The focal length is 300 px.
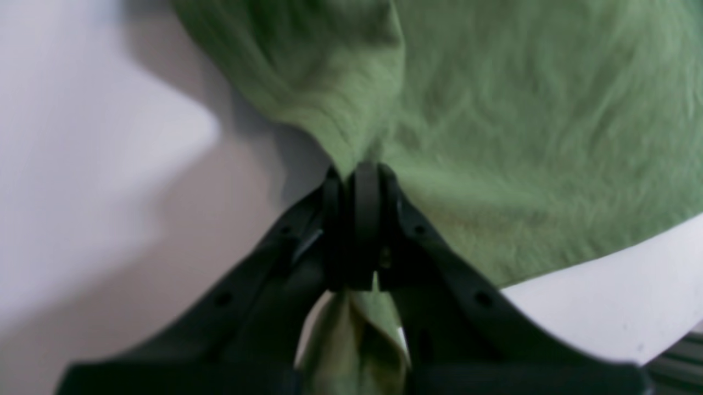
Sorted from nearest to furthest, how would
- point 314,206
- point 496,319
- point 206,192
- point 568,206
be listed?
point 496,319 < point 314,206 < point 206,192 < point 568,206

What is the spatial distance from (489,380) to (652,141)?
0.25 metres

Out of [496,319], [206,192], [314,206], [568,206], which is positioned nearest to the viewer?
[496,319]

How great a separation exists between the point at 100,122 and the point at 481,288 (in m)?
0.16

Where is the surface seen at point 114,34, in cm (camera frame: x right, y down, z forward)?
(-10.6, -7.3, 12.8)

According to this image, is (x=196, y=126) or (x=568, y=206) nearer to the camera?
(x=196, y=126)

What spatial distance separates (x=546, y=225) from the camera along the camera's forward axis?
0.18 meters

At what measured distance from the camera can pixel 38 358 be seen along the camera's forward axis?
113mm

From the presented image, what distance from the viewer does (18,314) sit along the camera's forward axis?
0.371 ft

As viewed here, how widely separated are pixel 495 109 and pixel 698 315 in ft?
0.66

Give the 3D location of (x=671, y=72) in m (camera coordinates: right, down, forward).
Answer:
(0.222, -0.091, 0.206)

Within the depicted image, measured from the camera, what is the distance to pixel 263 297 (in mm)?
64

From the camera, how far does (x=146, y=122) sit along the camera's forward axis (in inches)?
5.07

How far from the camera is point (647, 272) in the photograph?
0.622ft

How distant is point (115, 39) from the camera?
128mm

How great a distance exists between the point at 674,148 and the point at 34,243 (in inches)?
14.16

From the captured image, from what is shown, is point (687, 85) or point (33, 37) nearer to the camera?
point (33, 37)

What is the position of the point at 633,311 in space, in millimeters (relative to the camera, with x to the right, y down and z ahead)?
(174, 70, 185)

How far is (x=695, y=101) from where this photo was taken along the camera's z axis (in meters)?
0.21

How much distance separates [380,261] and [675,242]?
0.23 meters

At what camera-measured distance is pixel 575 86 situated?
19.0 centimetres

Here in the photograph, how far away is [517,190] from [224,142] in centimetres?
16.1

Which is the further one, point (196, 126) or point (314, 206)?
point (196, 126)
